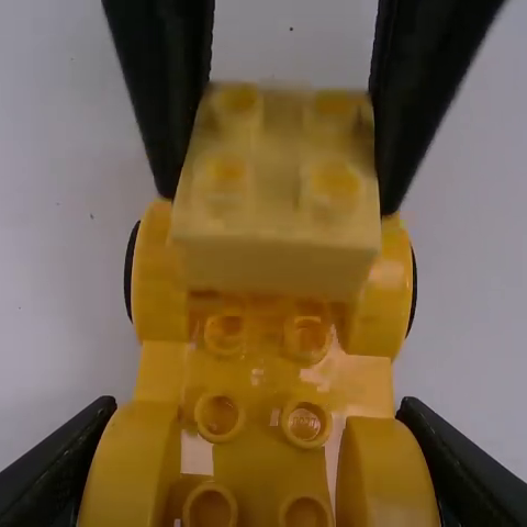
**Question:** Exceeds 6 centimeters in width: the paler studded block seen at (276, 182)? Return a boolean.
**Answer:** false

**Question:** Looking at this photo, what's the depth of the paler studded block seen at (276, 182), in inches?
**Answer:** about 2.8 inches

